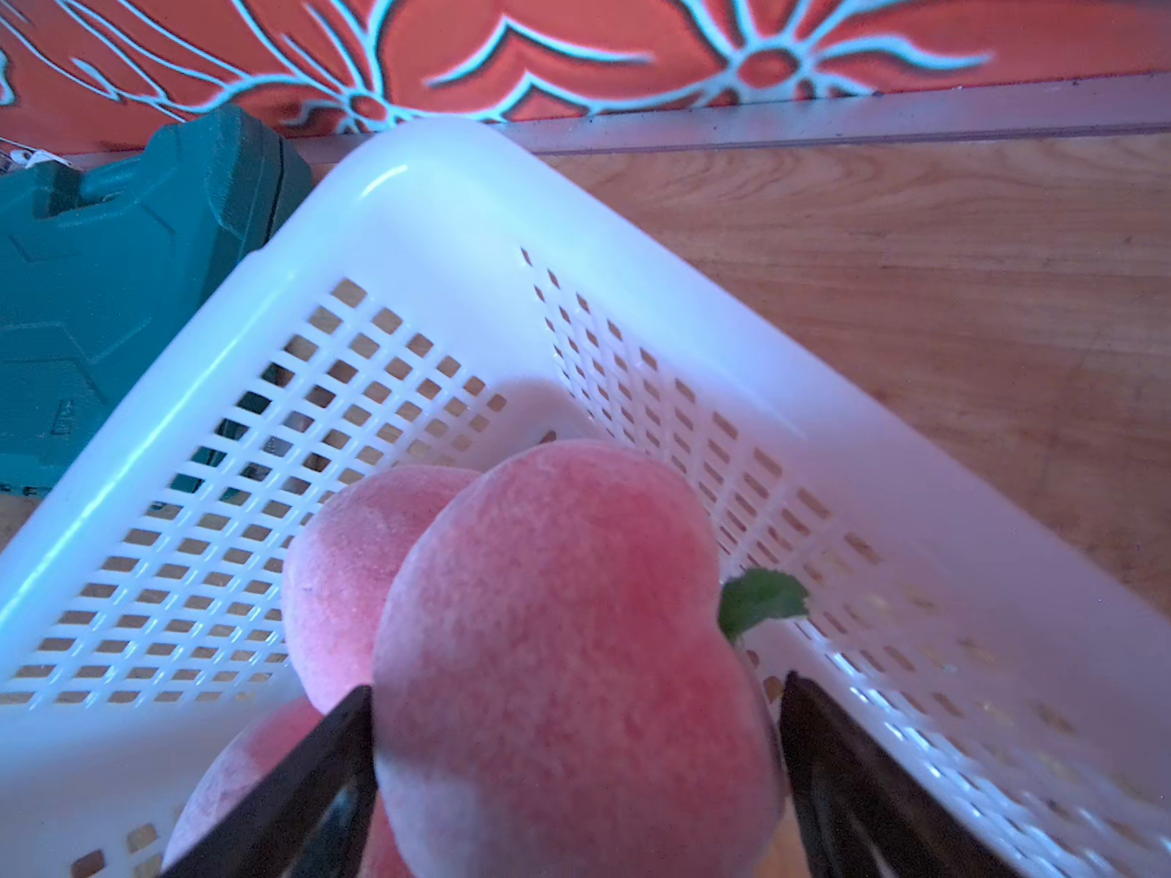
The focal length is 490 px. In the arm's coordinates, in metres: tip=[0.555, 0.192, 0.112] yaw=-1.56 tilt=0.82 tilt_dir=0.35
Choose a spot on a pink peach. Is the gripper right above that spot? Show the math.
Pink peach: at (564, 607)
Going straight down, the gripper lands at: (585, 709)
Gap right in the image ≈ 0.008 m (as if seen from straight overhead; perspective puts the point's pixel left of the landing spot)
Gap up in the image ≈ 0.019 m
Image right, in the arm's axes = (cos(yaw), sin(yaw)) = (cos(-1.56), sin(-1.56)) = (0.011, -1.000)
Image up, in the arm's axes = (-sin(yaw), cos(yaw)) = (1.000, 0.011)
Move = gap right × image right + gap up × image up = 0.008 × (0.011, -1.000) + 0.019 × (1.000, 0.011) = (0.019, -0.008) m
New position = tip + move = (0.555, 0.192) + (0.019, -0.008) = (0.574, 0.184) m
Length of the move = √(0.019² + (-0.008)²) = 0.021 m
Lined up (within 0.02 m)? 0.021 ≥ 0.02, so no
